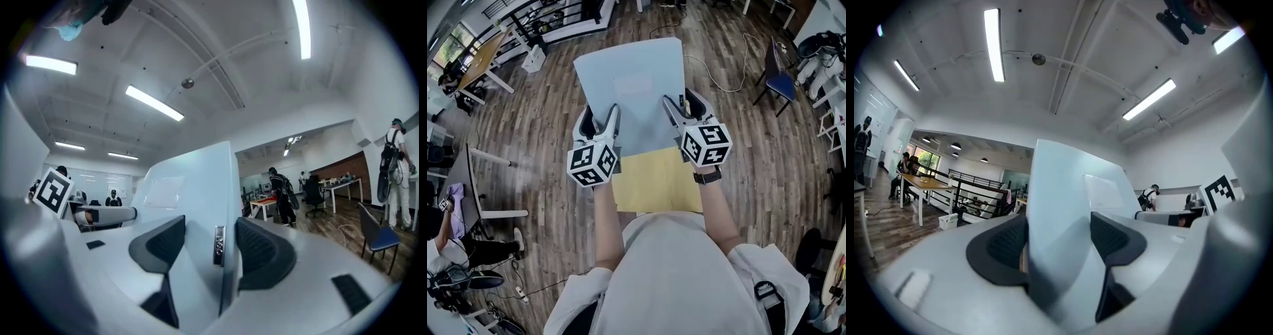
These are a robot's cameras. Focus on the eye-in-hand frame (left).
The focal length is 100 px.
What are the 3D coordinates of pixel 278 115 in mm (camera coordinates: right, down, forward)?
(1672, -1300, 2005)

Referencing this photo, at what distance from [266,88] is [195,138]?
2.724 meters

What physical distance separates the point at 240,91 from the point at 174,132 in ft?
9.694

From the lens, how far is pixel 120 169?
3.828 m

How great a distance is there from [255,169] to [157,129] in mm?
6043

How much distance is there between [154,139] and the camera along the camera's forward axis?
411.6 cm

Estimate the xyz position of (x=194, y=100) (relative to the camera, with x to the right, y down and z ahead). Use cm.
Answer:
(-48.5, -194.4, 247.5)

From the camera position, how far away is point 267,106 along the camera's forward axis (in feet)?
7.141

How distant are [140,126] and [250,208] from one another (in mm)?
5222

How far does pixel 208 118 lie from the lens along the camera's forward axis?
10.667 feet

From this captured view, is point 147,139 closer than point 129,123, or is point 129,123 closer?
point 129,123

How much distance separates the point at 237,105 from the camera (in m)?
2.517

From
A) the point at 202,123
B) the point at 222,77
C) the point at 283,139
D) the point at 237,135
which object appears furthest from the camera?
the point at 202,123

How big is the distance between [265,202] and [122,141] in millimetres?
6108

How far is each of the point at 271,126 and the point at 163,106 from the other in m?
2.462

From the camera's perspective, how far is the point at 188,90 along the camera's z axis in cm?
213.5

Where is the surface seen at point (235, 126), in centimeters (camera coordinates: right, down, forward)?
(69.6, -120.4, 267.1)

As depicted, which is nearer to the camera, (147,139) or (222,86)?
(222,86)

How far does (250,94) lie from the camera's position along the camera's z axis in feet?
7.299

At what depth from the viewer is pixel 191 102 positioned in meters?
2.555

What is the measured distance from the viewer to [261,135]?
2.232 meters

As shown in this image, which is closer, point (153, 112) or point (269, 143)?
point (269, 143)

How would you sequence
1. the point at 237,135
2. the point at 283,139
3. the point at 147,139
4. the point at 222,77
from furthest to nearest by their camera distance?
1. the point at 147,139
2. the point at 237,135
3. the point at 283,139
4. the point at 222,77
